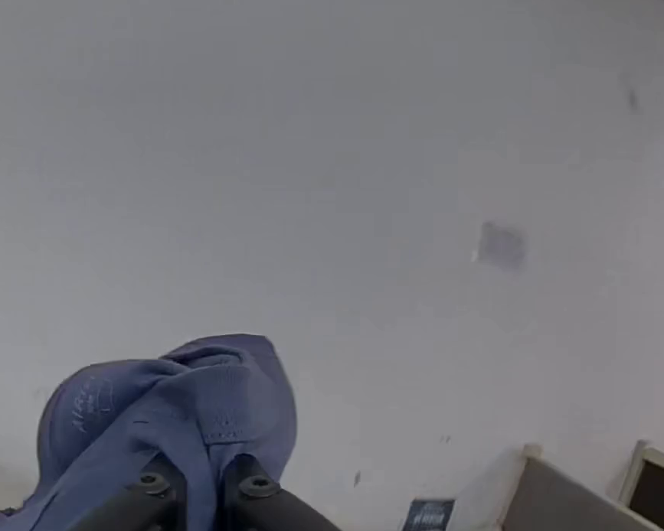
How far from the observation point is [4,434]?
96.6 centimetres

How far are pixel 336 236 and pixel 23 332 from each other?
0.944m

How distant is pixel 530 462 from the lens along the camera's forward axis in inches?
52.62

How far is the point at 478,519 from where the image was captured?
139.0 cm

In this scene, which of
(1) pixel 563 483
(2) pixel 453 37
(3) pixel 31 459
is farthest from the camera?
(2) pixel 453 37

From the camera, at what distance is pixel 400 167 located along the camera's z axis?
130.8 centimetres

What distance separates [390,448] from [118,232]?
3.418 ft

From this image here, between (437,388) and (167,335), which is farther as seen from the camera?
(437,388)

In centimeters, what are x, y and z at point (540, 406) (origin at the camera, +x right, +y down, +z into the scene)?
(78.0, 49.5, 145.7)

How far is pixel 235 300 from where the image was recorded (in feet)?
3.831

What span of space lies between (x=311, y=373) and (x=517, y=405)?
2.516ft

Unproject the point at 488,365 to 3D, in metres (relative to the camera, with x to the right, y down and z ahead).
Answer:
(0.530, 0.322, 1.396)

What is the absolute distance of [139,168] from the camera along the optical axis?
1090 mm

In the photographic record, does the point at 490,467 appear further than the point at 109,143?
Yes

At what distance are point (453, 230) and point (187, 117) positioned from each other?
2.842 ft

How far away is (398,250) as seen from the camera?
4.283ft

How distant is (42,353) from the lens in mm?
1012

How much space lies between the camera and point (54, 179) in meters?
1.022

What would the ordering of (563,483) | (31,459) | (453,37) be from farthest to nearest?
(453,37) → (563,483) → (31,459)

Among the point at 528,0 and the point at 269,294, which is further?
the point at 528,0

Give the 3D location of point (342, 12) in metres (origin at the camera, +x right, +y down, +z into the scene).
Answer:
(0.074, -0.799, 1.256)

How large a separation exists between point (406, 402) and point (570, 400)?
0.723 m

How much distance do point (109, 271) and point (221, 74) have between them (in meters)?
0.649
